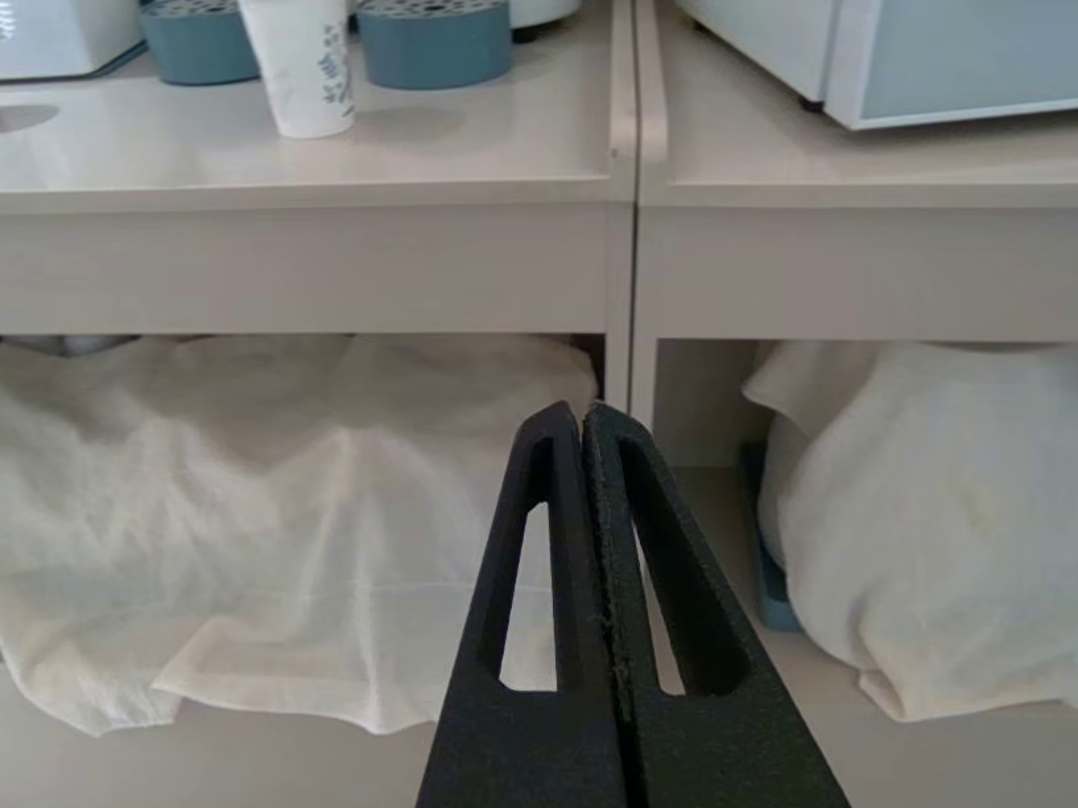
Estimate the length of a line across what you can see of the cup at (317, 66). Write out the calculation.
Real span ≈ 5.7 cm
Edge pixels: (260, 70), (349, 65)
Span in the image = √((349 − 260)² + (70 − 65)²) = 89 px
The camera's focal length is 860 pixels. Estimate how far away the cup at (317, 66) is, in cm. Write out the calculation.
Depth = focal length × real span / span in the image = 860 × 5.7 / 89 = 55.1 cm
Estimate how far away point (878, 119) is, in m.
0.49
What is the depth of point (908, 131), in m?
0.52
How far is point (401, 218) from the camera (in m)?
0.52
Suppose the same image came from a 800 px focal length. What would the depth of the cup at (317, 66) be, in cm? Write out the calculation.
Depth = focal length × real span / span in the image = 800 × 5.7 / 89 = 51.2 cm
